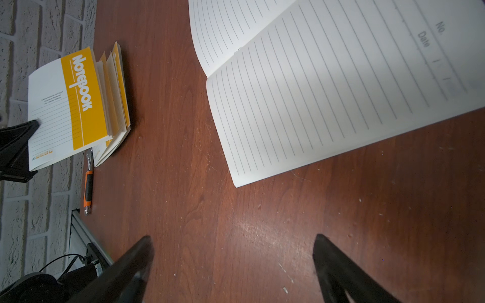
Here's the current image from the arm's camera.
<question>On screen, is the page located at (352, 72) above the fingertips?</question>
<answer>yes</answer>
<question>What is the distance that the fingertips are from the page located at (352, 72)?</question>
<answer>5.6 in</answer>
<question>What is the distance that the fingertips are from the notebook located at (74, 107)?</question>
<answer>15.5 in</answer>
